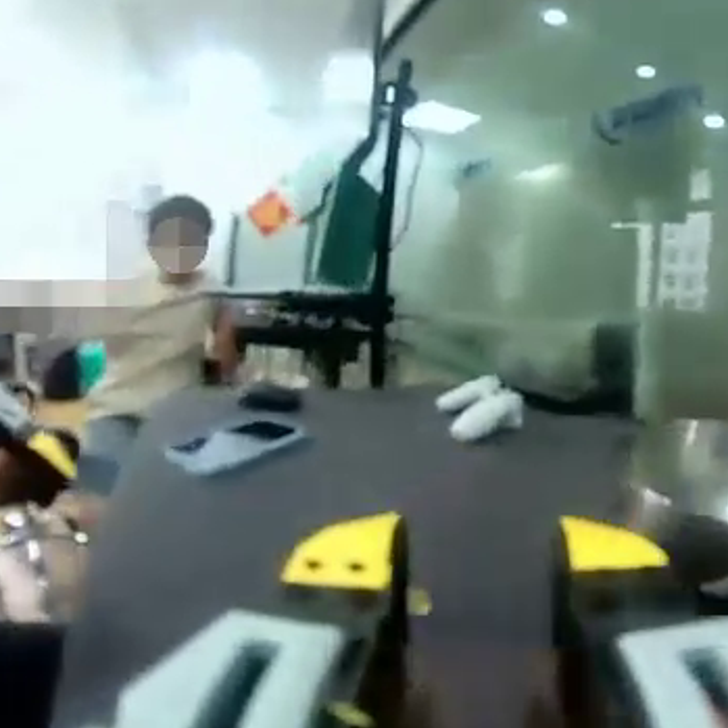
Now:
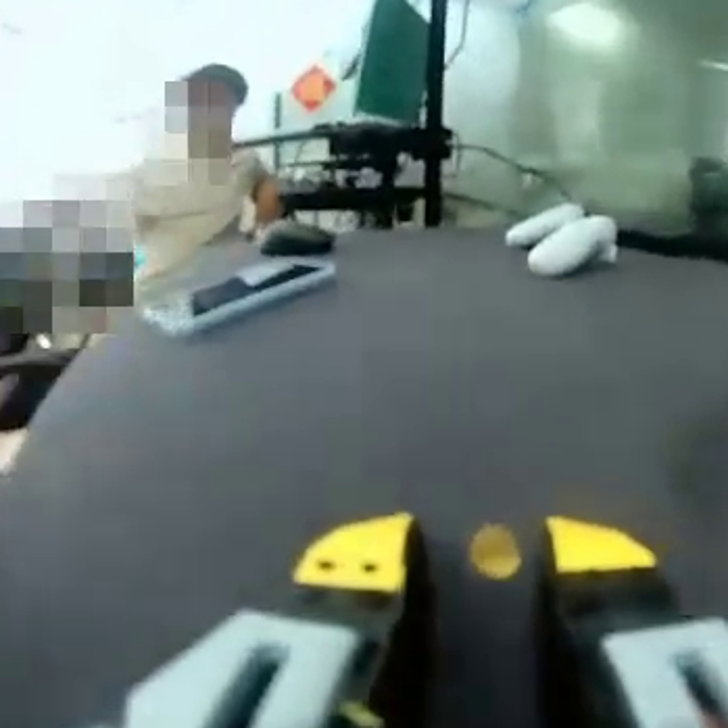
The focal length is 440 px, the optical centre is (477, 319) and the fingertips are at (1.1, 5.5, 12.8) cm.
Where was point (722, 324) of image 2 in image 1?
[592, 476]
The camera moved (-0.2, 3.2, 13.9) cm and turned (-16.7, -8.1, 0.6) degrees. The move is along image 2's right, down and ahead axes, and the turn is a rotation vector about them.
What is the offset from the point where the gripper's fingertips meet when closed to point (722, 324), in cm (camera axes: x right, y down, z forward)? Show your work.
Same point in image 1: (592, 476)
Lens distortion: too large to triangulate
Estimated depth ≈ 30.9 cm
Right of the camera ≈ 19.3 cm
Down from the camera ≈ 0.4 cm
Offset = (right, down, depth) − fingertips = (19.3, 0.4, 30.9) − (1.1, 5.5, 12.8) = (18.2, -5.1, 18.1) cm
Would closing now pinch that exact spot? no
